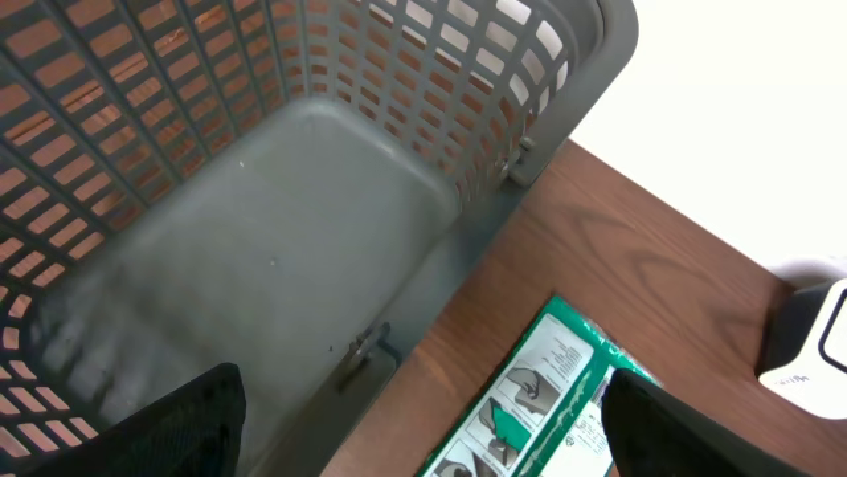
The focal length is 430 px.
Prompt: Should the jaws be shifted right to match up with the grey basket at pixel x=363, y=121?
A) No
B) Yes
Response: A

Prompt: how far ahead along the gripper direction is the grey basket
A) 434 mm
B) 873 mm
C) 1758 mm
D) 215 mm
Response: A

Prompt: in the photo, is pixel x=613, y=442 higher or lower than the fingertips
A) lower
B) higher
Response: A

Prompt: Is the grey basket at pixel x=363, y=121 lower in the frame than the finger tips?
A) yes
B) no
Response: B

